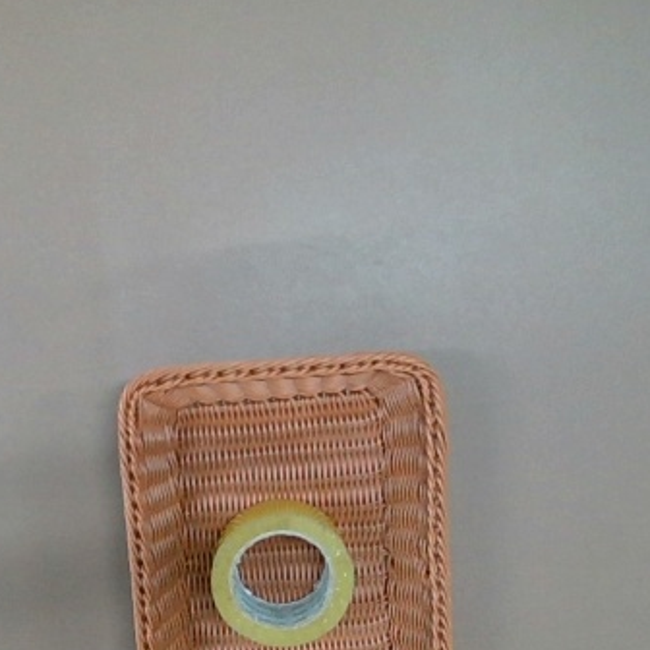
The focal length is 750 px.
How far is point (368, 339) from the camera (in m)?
0.60
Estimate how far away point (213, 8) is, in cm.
57.8
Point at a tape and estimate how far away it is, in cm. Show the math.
Location: (265, 621)
Edge pixels: (282, 500), (282, 645)
Size in the image = 645 − 500 = 145 px
True size ≈ 11.9 cm
Depth = focal length × true size / size in the image = 750 × 11.9 / 145 = 61.6 cm
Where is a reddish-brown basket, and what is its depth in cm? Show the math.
Location: (339, 434)
Edge pixels: (132, 583), (447, 563)
Size in the image = √((447 − 132)² + (583 − 563)²) = 316 px
True size ≈ 24.3 cm
Depth = focal length × true size / size in the image = 750 × 24.3 / 316 = 57.7 cm
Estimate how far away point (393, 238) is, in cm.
59.4
